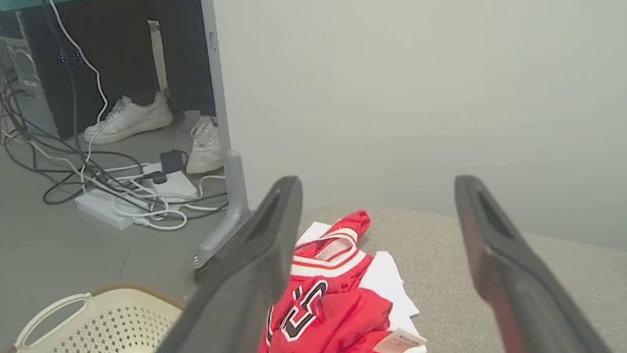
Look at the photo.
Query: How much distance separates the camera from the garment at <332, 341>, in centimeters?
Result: 27.7
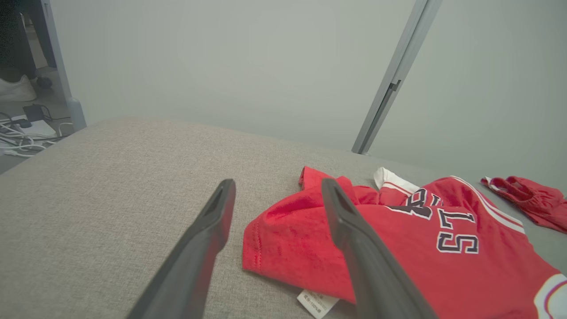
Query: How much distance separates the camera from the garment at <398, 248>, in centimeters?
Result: 20.2
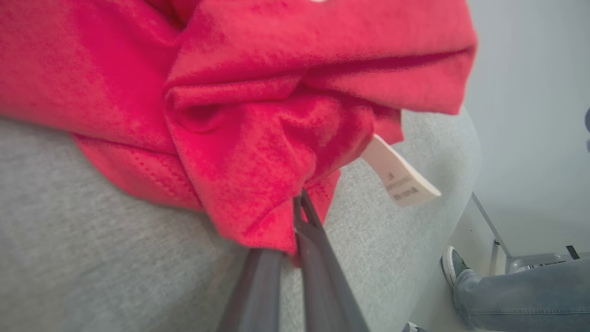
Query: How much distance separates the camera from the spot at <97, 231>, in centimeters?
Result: 7.0
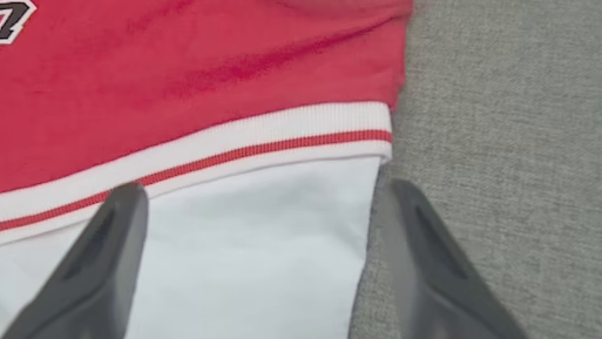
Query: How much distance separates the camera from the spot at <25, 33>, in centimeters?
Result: 21.3
